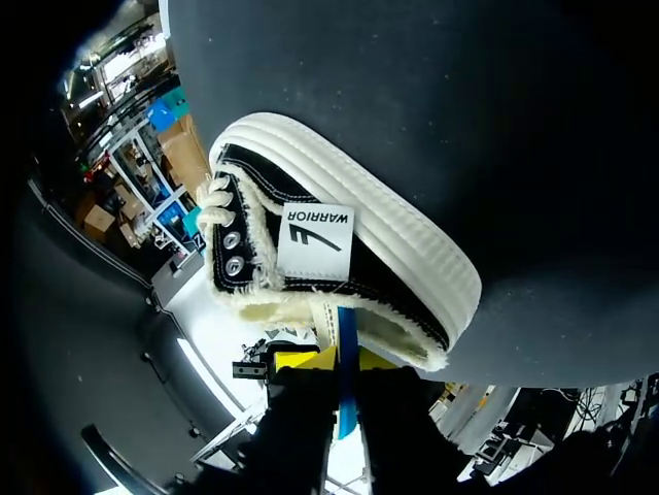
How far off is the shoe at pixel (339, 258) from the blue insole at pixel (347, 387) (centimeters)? 6 centimeters
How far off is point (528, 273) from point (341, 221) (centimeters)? 10 centimeters
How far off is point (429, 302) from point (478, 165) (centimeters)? 7 centimeters
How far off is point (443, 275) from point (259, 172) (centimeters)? 12 centimeters
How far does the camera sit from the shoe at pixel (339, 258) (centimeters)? 10 centimeters
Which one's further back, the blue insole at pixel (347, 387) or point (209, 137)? point (209, 137)
